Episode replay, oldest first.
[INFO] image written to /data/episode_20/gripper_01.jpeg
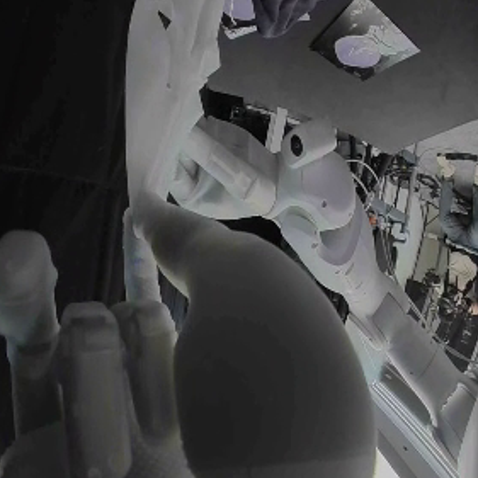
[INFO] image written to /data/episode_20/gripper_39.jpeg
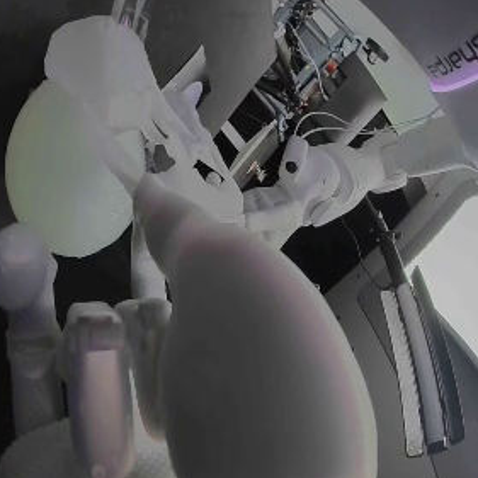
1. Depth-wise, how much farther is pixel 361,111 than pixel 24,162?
122.0 centimeters
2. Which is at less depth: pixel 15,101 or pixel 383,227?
Pixel 15,101
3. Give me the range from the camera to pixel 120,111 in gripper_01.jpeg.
65.9 centimeters
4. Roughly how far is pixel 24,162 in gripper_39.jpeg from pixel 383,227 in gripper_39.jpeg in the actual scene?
85.9 centimeters
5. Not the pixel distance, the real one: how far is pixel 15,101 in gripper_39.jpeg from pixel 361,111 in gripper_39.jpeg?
168.8 centimeters
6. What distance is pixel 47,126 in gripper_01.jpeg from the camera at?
36.5 centimeters
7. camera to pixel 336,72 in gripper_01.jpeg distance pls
44.1 centimeters
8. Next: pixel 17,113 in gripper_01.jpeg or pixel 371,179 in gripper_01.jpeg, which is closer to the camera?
Pixel 17,113 in gripper_01.jpeg
